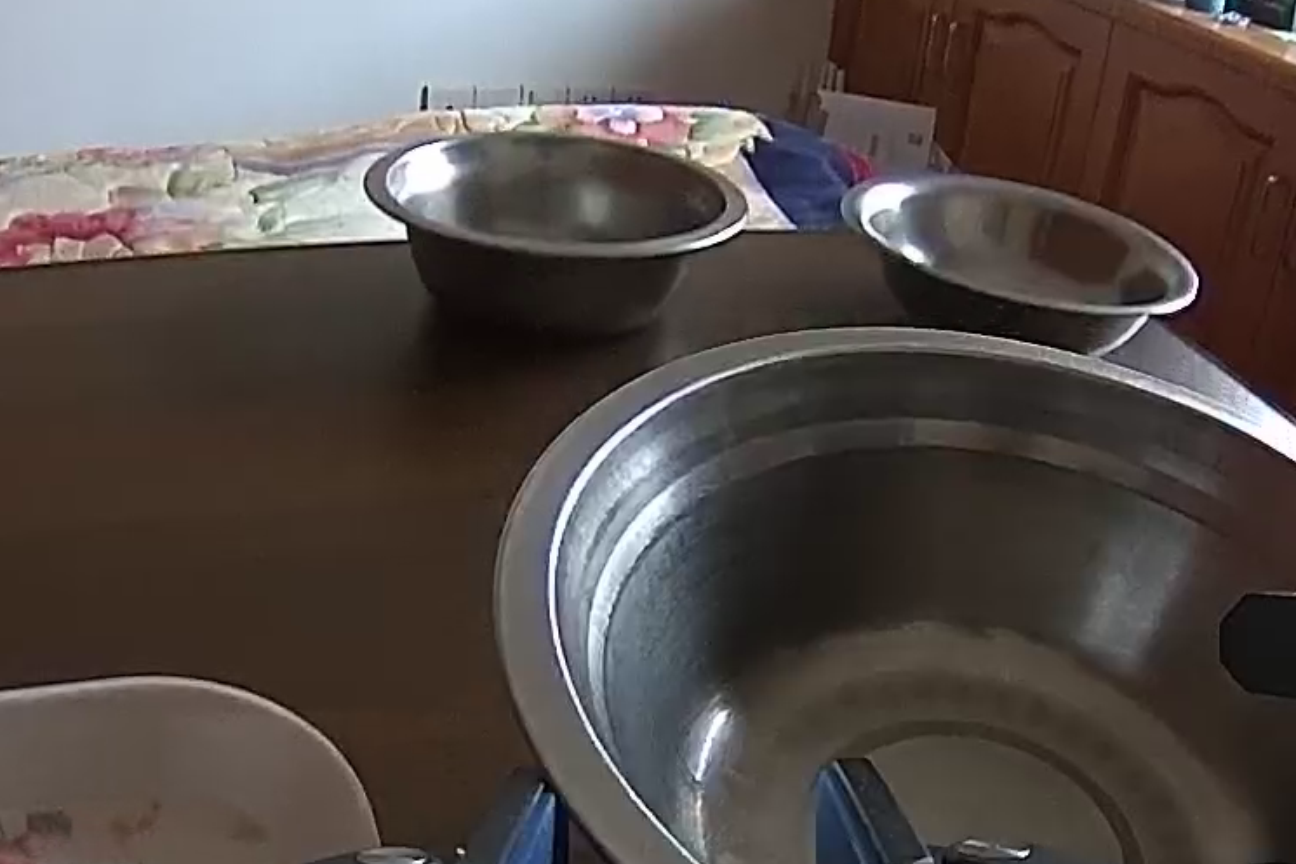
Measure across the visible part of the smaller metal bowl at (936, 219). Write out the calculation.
Physical span ≈ 12.2 cm
Opposite edges: (863, 233), (1196, 293)
Span in the image = √((1196 - 863)² + (293 - 233)²) = 338 px
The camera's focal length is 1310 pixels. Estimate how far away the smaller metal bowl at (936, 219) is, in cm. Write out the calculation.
Depth = focal length × physical span / span in the image = 1310 × 12.2 / 338 = 47.3 cm
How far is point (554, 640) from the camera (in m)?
0.160
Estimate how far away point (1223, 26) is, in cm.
148.0
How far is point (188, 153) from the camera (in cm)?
126.9
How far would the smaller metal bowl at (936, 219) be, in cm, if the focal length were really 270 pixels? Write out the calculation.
Depth = focal length × physical span / span in the image = 270 × 12.2 / 338 = 9.7 cm
